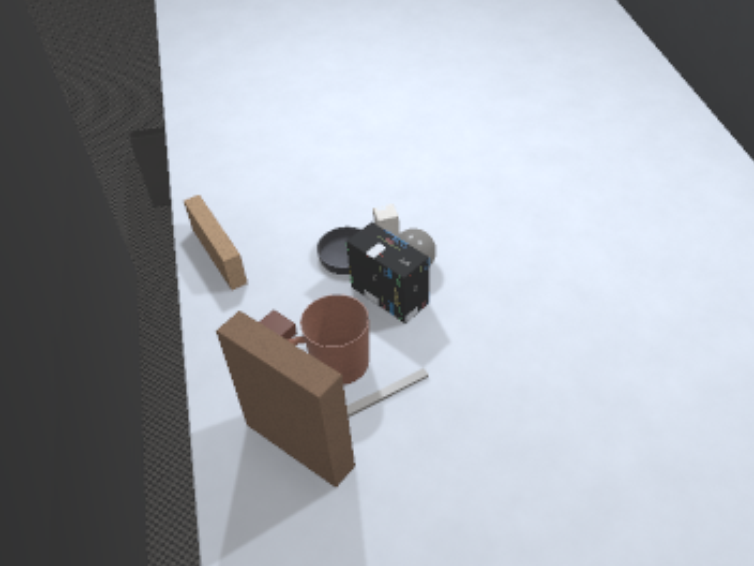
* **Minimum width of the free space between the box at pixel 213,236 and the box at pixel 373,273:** 153 millimeters
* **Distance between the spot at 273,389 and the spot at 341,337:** 234 millimeters
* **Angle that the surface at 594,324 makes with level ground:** 0 degrees
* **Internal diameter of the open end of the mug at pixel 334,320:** 85 millimeters
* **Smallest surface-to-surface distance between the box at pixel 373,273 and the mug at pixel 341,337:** 63 millimeters
